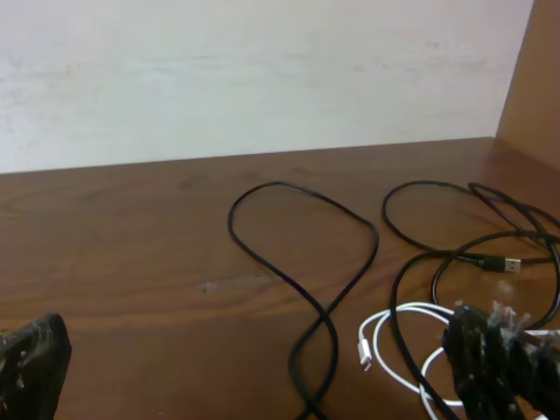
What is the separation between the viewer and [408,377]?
28.3 centimetres

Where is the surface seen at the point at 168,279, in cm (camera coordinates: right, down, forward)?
(-10.9, 6.8, 36.3)

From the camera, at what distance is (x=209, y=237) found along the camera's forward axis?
1.396ft

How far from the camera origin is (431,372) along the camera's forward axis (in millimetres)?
286

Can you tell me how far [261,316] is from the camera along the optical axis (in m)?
0.33

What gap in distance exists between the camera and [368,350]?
0.30 meters

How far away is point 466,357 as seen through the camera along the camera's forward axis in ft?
0.27

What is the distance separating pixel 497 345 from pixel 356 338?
248 mm

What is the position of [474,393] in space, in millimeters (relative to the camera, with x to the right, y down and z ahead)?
(40, 38, 81)

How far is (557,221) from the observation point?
476 millimetres

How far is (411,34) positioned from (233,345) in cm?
53.7

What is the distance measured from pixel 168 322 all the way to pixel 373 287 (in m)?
0.19

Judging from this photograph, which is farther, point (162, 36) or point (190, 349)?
point (162, 36)

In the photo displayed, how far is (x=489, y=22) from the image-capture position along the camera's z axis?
61.7 centimetres

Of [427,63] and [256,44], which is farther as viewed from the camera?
[427,63]

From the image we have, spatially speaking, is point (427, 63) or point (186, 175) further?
point (427, 63)

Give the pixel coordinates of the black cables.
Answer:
(282, 184)

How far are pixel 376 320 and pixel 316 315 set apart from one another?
5.0 centimetres
